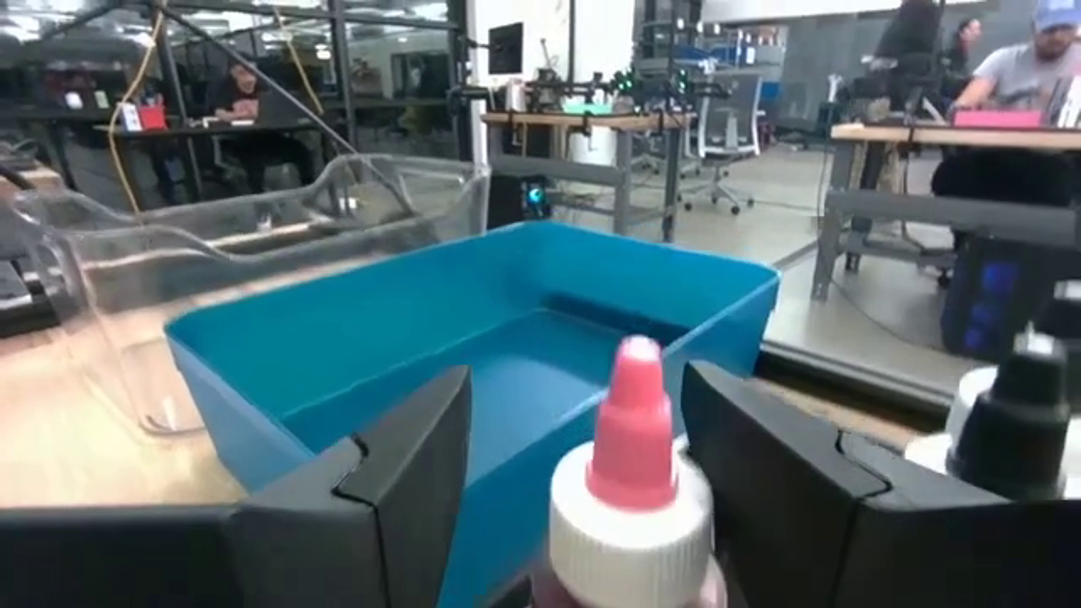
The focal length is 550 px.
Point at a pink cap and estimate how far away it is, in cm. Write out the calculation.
Pixel: (629, 473)
Endpoints: (597, 423), (671, 423)
Apparent size = 671 - 597 = 74 px
Real size ~ 1.2 cm
Distance = focal length * real size / apparent size = 550 * 1.2 / 74 = 8.9 cm
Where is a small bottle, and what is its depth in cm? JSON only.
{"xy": [629, 559], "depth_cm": 8.5}
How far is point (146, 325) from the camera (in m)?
0.253
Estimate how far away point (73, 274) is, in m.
0.246
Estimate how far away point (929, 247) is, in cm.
262.0
